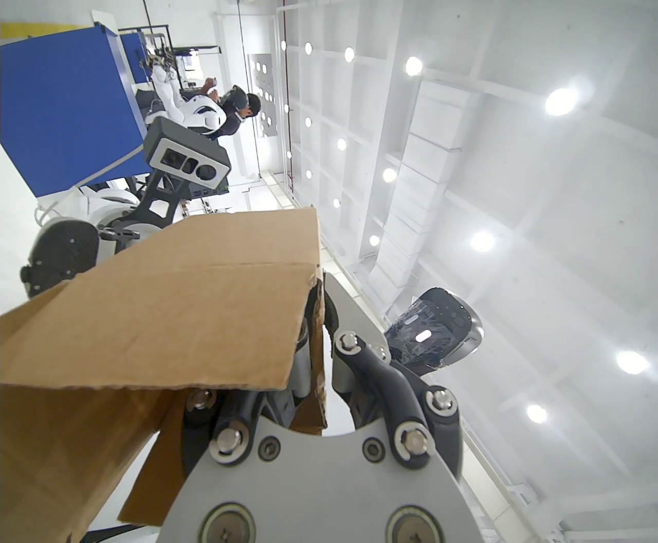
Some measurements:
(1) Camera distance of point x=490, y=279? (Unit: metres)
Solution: about 3.440 m
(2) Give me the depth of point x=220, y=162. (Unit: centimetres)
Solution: about 22.0 cm
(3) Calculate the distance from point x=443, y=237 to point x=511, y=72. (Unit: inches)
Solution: about 85.5 in
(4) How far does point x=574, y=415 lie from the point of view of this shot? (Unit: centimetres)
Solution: about 280.8 cm
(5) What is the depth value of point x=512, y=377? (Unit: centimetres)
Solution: about 346.5 cm
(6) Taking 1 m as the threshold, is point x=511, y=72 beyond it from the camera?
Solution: yes
